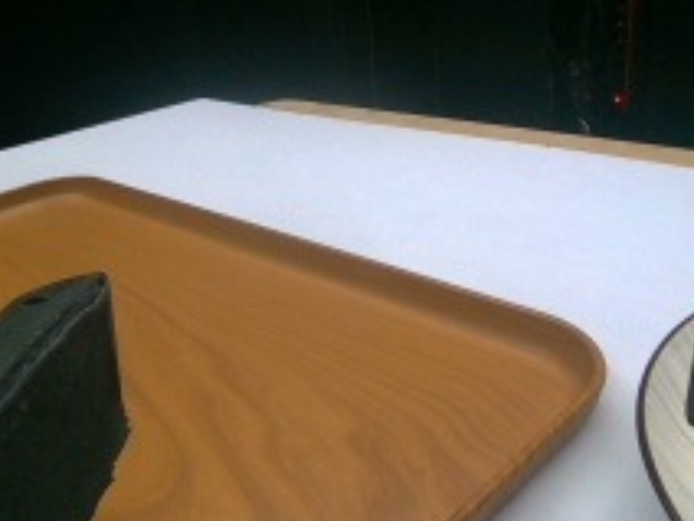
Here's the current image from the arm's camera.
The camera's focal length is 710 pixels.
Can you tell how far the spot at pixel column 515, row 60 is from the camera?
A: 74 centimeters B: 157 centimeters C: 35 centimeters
B
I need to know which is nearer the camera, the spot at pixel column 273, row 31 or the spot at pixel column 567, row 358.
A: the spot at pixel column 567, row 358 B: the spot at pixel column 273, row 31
A
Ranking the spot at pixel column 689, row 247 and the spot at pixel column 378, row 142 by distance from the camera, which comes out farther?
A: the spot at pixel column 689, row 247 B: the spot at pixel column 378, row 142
B
